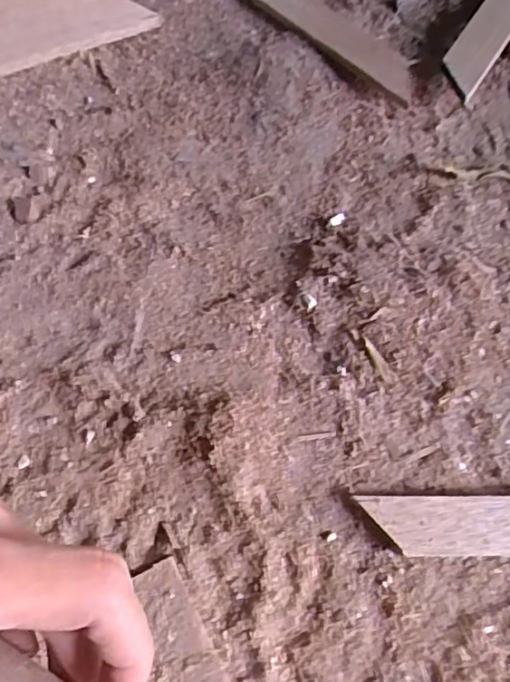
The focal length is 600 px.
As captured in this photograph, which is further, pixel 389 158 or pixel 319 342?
pixel 389 158

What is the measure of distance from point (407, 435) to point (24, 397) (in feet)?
0.835

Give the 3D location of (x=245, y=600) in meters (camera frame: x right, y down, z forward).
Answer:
(-0.005, 0.153, 0.351)

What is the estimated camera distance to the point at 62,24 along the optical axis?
52.3cm

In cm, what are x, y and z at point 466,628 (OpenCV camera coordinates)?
(12.5, 16.9, 35.4)

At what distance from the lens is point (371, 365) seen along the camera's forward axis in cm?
41.0

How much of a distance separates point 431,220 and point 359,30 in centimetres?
20.3

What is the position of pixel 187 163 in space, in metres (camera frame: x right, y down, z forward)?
(-0.053, -0.139, 0.476)

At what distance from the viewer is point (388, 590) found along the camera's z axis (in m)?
0.358

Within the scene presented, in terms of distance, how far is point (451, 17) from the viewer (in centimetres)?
54.3

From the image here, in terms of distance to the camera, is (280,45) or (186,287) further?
(280,45)

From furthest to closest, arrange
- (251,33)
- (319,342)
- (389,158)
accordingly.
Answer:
(251,33), (389,158), (319,342)

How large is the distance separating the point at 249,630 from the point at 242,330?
0.188m

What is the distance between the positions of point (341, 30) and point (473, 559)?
0.440m

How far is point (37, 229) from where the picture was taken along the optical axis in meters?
0.453

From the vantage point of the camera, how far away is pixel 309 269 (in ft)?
1.428

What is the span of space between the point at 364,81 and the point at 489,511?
1.140ft

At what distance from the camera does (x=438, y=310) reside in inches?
16.69

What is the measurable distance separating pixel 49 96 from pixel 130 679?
1.579 ft

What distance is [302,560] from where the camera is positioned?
1.184 ft

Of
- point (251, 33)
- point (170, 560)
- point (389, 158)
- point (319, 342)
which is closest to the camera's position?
point (170, 560)

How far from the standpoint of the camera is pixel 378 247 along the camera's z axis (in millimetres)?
435

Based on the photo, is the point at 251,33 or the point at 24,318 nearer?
the point at 24,318
